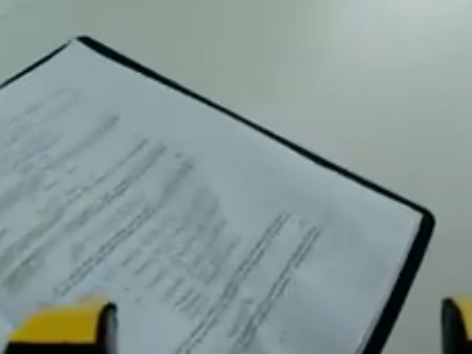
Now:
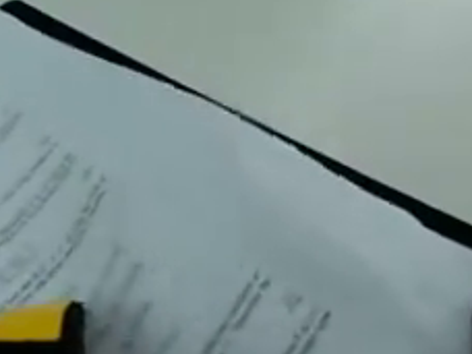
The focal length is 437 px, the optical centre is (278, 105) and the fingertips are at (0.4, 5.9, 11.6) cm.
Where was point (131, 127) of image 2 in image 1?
[198, 130]
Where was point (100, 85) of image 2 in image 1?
[171, 103]
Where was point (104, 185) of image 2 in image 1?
[191, 162]
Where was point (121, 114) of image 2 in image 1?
[190, 122]
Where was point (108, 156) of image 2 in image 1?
[188, 146]
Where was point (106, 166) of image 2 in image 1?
[189, 152]
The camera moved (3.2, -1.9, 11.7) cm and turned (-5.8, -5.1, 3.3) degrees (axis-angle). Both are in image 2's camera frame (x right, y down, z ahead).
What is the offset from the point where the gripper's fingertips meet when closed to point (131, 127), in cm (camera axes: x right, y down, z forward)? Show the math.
In image 1: (198, 130)
Lens distortion: small
Without the rotation = (198, 130) rotated by (5.8, 5.1, -3.3) degrees = (238, 89)
Parallax in x = 238 - 131 = 107 px
Pixels from centre = 238 - 278 = -40 px
Depth = (focal length · move right - pixels from centre · move ahead) / parallax = (437 · 3.2 - (-40) · 11.7) / 107 = (1398.4 - (-468)) / 107 = 1866.4 / 107 = 17.4 cm
Right of the camera ≈ -6.1 cm
Down from the camera ≈ 0.9 cm
From the fingertips = (right, down, depth) - fingertips = (-6.1, 0.9, 17.4) - (0.4, 5.9, 11.6) = (-6.5, -5.0, 5.8) cm
Between the fingers? no
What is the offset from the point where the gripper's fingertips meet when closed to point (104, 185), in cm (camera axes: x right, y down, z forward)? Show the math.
In image 1: (191, 162)
Lens distortion: too large to triangulate
Depth ≈ 14.6 cm
Right of the camera ≈ -6.2 cm
Down from the camera ≈ 2.8 cm
From the fingertips = (right, down, depth) - fingertips = (-6.2, 2.8, 14.6) - (0.4, 5.9, 11.6) = (-6.6, -3.1, 3.0) cm
Between the fingers? no
